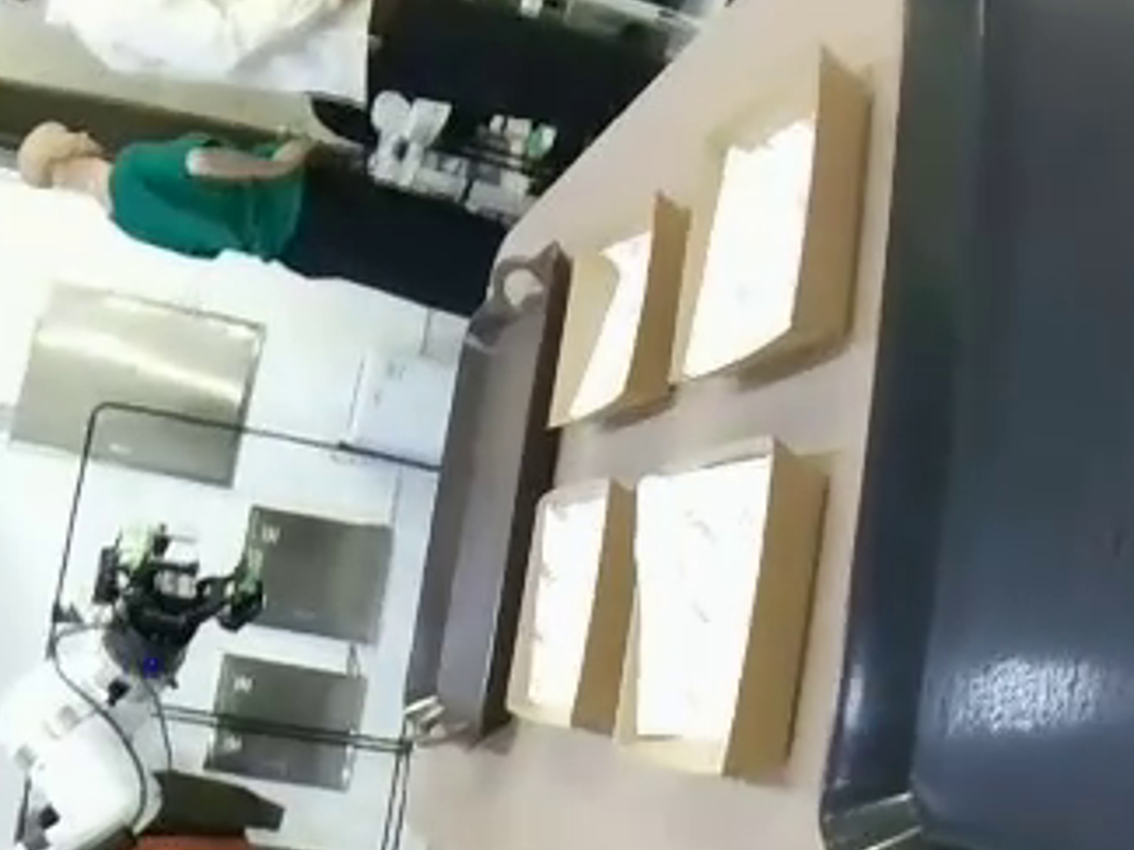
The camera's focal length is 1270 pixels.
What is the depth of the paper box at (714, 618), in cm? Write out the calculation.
Physical size ≈ 14.8 cm
Edge pixels: (696, 771), (736, 448)
Size in the image = sqrt((736 - 696)^2 + (771 - 448)^2) = 325 px
Depth = focal length * physical size / size in the image = 1270 * 14.8 / 325 = 57.8 cm
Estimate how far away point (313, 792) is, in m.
4.156
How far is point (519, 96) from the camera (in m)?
2.414
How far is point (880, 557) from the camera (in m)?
0.437
